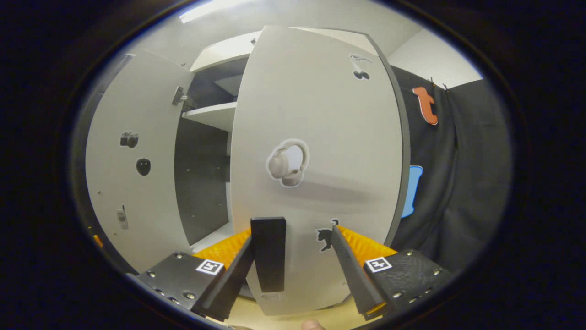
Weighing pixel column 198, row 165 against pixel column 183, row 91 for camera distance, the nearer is pixel column 183, row 91.
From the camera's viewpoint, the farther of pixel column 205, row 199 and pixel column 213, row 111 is pixel column 205, row 199.
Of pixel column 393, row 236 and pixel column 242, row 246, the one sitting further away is pixel column 393, row 236.
